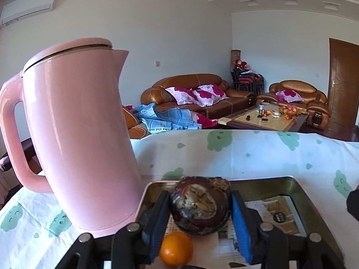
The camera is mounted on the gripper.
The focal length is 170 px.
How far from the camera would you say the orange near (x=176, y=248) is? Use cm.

14

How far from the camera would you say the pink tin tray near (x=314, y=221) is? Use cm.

15

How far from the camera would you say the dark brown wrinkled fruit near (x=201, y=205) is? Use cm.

10

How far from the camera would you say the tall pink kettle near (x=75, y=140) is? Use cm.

13

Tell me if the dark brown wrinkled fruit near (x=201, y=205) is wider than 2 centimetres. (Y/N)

Y

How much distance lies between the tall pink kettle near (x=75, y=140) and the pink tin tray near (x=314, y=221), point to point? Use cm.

27

